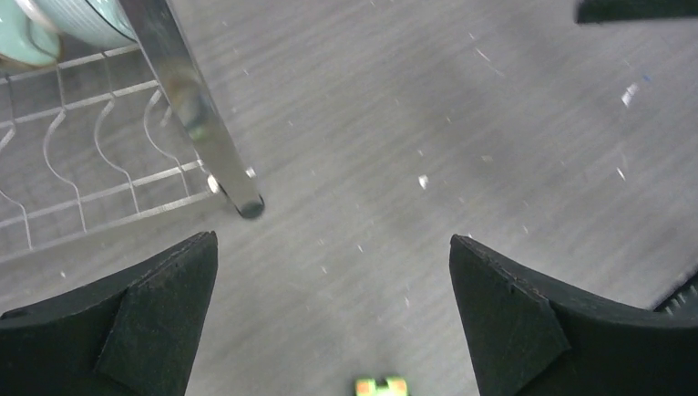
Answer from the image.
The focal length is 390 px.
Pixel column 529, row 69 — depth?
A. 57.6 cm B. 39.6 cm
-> B. 39.6 cm
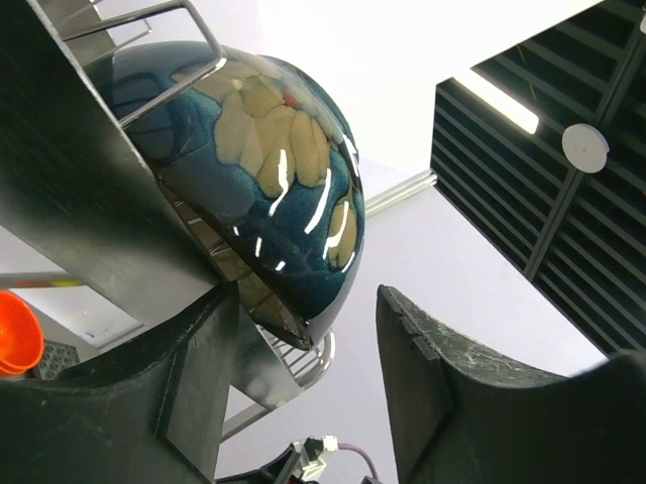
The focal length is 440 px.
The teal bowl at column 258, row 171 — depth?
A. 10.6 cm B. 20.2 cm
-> A. 10.6 cm
